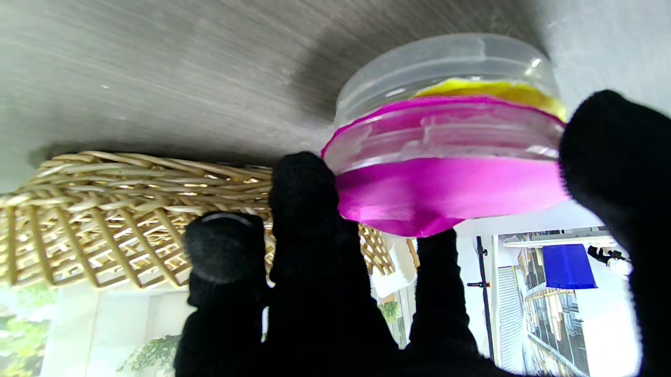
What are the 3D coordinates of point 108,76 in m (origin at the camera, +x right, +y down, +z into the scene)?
(-0.084, -0.040, 0.102)

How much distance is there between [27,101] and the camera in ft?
0.381

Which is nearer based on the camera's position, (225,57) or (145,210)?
(225,57)

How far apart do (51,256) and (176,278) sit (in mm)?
56

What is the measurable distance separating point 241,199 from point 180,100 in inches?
2.92

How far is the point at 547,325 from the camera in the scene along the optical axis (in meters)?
2.192

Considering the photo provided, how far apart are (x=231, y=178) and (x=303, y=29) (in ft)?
0.422

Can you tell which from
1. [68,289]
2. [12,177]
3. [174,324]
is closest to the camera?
[12,177]

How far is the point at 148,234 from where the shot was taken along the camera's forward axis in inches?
5.78

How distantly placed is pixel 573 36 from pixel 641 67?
0.041 metres

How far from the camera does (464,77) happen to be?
8.2 centimetres

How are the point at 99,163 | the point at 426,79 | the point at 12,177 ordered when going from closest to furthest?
the point at 426,79 → the point at 99,163 → the point at 12,177

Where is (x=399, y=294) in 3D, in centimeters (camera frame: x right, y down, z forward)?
(23.4, 43.7, 115.8)

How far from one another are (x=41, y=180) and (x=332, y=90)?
0.172 meters

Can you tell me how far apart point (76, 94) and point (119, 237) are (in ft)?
0.223

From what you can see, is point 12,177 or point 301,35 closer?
point 301,35

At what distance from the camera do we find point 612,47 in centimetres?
9.3

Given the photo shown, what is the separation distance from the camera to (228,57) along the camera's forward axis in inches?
3.72

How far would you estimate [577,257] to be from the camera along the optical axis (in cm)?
174.9

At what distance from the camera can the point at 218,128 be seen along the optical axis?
14.4 centimetres

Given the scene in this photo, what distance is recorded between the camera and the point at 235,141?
0.160 meters

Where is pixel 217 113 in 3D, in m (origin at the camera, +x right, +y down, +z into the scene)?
(-0.057, -0.033, 0.130)
